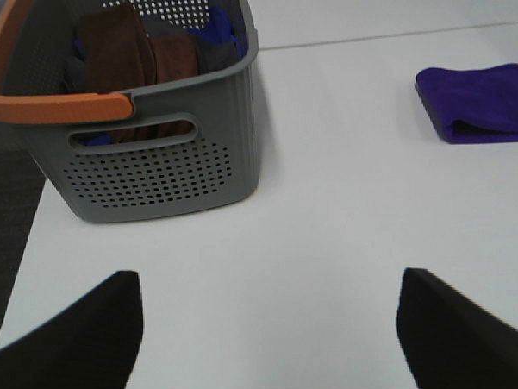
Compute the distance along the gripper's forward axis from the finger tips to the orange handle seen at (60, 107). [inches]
roughly 10.4 inches
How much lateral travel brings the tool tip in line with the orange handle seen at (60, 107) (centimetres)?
17.3 centimetres left
